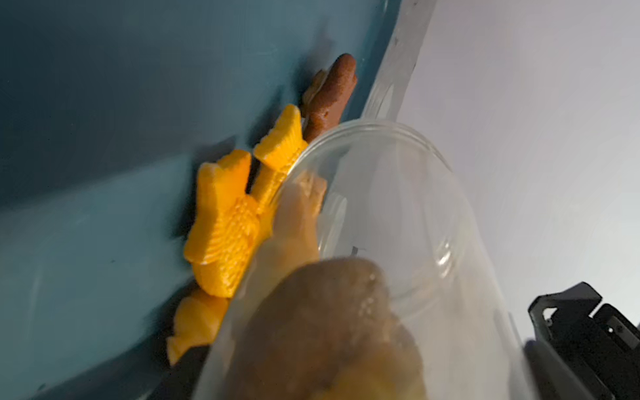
The spot at (151, 384) from the spot at (568, 257), distance? In centimetres, please.
approximately 76.8 centimetres
The spot at (4, 38) from the spot at (565, 143), distance? In centimetres, please.
approximately 78.7 centimetres
Please tell me the depth of the spot at (565, 143) as seen from the camera. In centimetres, please.
approximately 70.5 centimetres
Let me know whether the spot at (442, 40) is farther from the camera than 36 centimetres.
yes
How far does the camera sit from the spot at (4, 38)? In centimetres, please.
approximately 7.3 centimetres
Is the spot at (596, 176) in excess of 110 centimetres from the lens?
no
Which lies at a shorter distance from the camera: the spot at (568, 257) or the spot at (151, 384)?
the spot at (151, 384)
How far does the camera sit from the spot at (550, 54)? In centimetres, please.
approximately 67.1 centimetres
